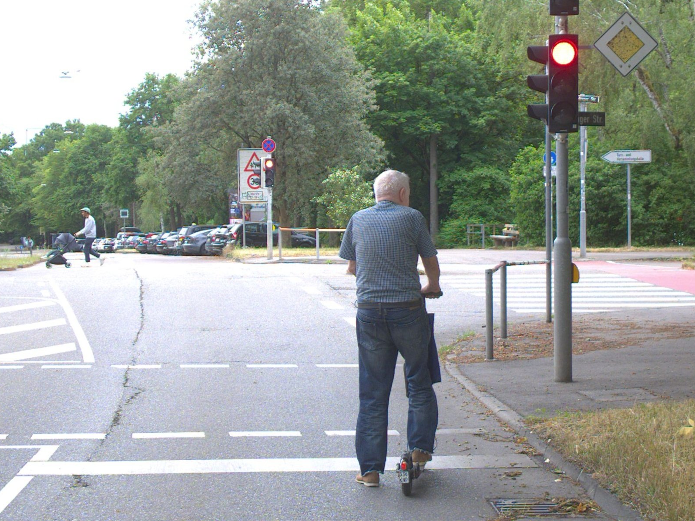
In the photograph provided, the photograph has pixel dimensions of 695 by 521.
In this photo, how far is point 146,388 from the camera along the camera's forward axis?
1371cm

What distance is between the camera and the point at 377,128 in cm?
5414

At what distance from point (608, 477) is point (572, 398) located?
4078 mm

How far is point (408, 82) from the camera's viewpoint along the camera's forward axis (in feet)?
202

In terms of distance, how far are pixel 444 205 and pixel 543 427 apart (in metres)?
53.2

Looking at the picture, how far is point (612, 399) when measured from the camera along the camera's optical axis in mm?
12234

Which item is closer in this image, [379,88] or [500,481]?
[500,481]

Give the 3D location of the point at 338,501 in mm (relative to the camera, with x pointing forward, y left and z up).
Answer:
(8342, 49, -1339)

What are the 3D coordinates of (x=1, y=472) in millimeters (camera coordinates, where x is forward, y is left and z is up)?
(9194, 2134, -1301)

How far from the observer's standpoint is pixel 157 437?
10709 mm

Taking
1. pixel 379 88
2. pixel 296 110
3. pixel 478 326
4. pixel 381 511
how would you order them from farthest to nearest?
1. pixel 379 88
2. pixel 296 110
3. pixel 478 326
4. pixel 381 511

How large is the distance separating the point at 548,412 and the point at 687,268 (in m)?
22.1

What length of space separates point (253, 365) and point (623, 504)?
837cm

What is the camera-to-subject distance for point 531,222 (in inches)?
1991

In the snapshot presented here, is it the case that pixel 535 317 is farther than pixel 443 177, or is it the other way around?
pixel 443 177

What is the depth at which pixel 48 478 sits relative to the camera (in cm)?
890

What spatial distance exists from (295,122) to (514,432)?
138ft

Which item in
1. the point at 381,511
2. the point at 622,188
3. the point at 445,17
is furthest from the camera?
the point at 445,17

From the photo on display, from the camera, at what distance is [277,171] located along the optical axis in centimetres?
5428

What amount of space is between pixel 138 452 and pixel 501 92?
179ft

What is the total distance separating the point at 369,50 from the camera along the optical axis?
2526 inches

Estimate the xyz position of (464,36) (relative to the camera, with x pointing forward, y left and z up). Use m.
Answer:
(62.75, -4.91, 9.39)
